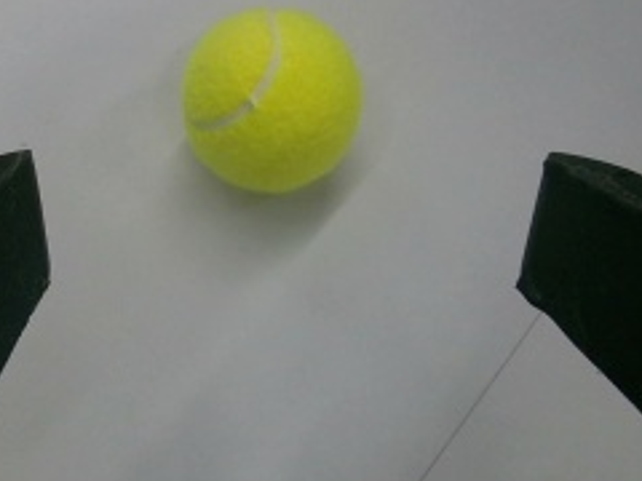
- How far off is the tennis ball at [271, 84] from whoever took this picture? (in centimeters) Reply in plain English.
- The estimated depth of the tennis ball at [271, 84] from the camera is 18.3 cm.
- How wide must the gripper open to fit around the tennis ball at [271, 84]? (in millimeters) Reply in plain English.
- The span of the tennis ball at [271, 84] from edge to edge is 60 mm.
